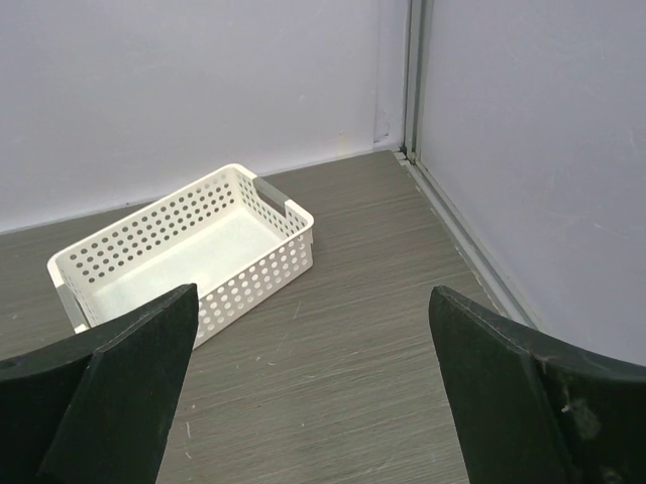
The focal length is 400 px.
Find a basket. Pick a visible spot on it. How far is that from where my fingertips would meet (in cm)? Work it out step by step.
Where the fingertips would meet: at (311, 294), depth ≈ 14.9 cm
Basket: at (227, 234), depth ≈ 61.9 cm
Ahead = object depth - fingertip depth = 61.9 - 14.9 = 47.0 cm
Right of the fingertips ≈ -13.8 cm
Down from the fingertips ≈ -3.7 cm
Distance = sqrt(ahead^2 + right^2 + down^2) = sqrt(47.0^2 + (-13.8)^2 + (-3.7)^2) = 49.1 cm
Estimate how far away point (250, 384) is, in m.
0.446
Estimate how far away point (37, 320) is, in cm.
54.5
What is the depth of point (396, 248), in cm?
57.0
